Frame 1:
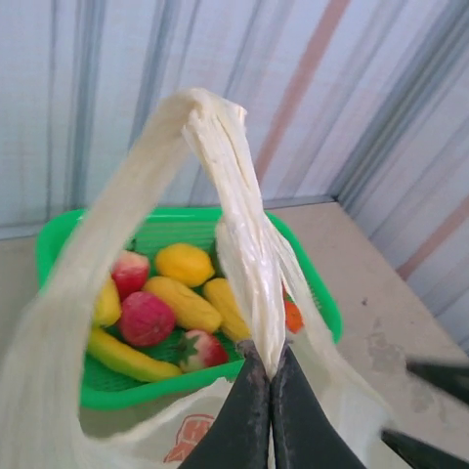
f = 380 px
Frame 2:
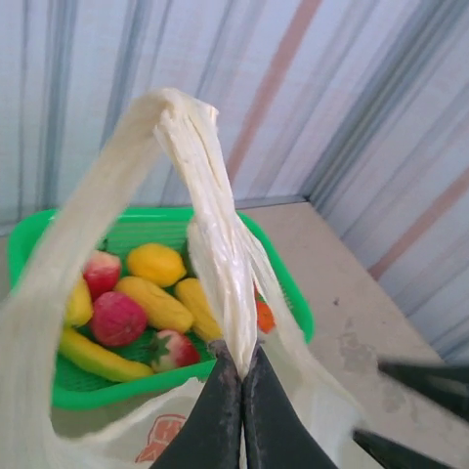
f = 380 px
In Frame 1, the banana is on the left.
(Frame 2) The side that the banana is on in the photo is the left.
